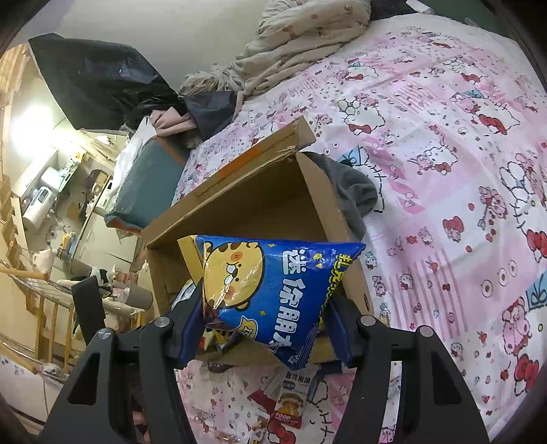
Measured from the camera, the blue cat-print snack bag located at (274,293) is nine centimetres away.
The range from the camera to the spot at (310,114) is forty-three centimetres.
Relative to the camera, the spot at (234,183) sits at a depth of twenty-one centimetres.
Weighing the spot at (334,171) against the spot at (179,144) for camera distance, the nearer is the spot at (334,171).
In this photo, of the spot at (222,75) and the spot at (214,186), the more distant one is the spot at (222,75).
